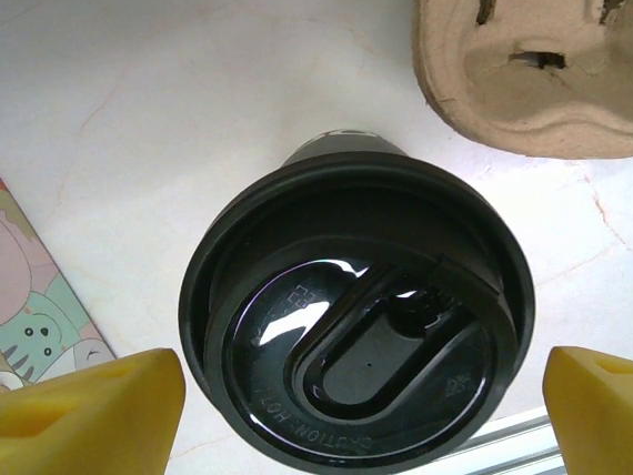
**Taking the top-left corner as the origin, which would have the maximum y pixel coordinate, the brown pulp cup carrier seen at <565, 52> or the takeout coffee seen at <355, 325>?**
the takeout coffee

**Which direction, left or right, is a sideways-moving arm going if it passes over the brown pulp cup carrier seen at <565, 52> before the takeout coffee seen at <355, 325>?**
left

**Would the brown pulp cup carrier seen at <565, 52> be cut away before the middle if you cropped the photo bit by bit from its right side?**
yes

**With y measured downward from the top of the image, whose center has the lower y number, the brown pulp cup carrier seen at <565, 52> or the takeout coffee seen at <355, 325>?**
the brown pulp cup carrier

